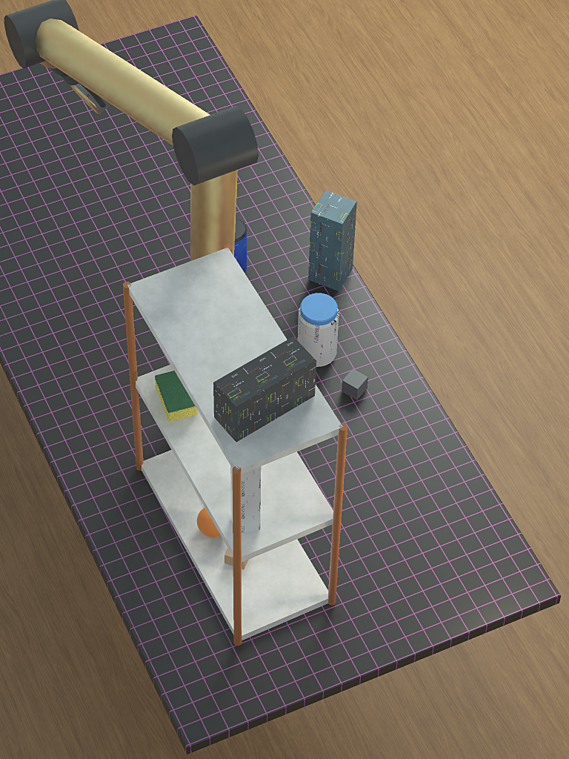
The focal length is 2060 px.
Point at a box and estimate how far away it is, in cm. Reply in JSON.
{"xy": [332, 240], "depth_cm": 416.1}
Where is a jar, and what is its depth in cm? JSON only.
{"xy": [318, 327], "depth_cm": 405.2}
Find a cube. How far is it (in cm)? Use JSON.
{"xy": [354, 384], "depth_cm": 408.5}
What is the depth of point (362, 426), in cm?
406.8
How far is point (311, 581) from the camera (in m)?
3.830
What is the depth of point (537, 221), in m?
5.256
